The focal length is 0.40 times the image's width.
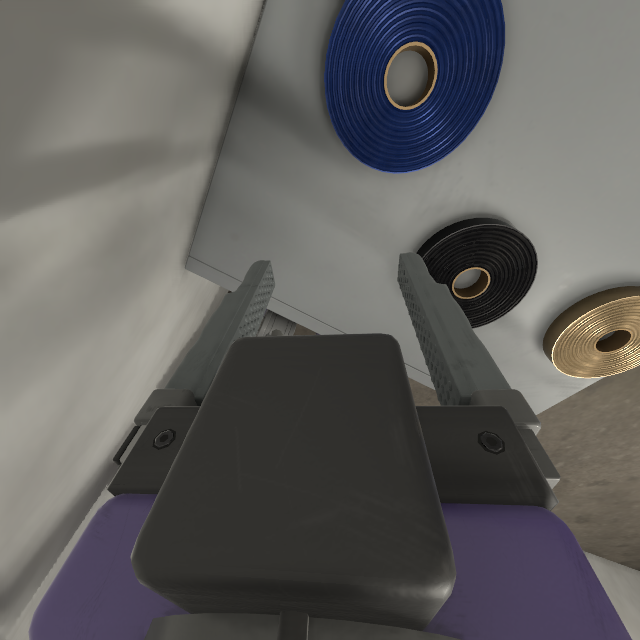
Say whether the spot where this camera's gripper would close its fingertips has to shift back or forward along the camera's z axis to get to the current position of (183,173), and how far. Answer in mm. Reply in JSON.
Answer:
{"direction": "forward", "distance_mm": 71}

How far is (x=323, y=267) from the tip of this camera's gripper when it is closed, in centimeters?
19.4

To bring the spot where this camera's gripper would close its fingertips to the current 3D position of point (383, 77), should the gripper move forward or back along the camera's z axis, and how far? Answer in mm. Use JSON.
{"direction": "forward", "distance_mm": 65}

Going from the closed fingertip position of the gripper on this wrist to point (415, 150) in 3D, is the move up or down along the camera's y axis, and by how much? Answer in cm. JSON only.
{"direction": "up", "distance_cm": 12.6}

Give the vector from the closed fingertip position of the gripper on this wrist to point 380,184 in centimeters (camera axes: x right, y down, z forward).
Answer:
(5.5, -11.3, 13.1)

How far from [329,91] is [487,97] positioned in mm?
131

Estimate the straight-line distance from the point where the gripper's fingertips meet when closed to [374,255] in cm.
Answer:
19.2

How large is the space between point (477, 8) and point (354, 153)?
123mm

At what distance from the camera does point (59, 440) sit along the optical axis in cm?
25.6

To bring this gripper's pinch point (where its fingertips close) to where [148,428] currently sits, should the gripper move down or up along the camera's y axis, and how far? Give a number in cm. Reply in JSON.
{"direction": "down", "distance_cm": 5.4}

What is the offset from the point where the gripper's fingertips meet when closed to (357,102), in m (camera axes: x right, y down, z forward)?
(0.023, -0.156, 0.075)

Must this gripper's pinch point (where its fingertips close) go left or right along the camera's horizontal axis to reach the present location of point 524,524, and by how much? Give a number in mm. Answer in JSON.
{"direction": "right", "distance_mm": 23}

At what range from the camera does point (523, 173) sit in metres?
0.283

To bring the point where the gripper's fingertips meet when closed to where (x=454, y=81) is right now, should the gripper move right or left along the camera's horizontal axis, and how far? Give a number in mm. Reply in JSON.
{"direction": "right", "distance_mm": 101}

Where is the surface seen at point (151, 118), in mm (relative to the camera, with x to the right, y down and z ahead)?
(-97, -116, 162)

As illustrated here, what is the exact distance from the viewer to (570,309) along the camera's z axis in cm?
36.5

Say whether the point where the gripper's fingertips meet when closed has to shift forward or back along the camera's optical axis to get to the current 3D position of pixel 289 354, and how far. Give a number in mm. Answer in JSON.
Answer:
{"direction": "back", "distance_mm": 118}

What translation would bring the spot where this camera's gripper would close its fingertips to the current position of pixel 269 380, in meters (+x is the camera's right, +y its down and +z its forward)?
(-0.016, 0.039, -0.123)

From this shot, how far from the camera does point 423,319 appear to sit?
110mm

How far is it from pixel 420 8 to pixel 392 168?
10.4 centimetres
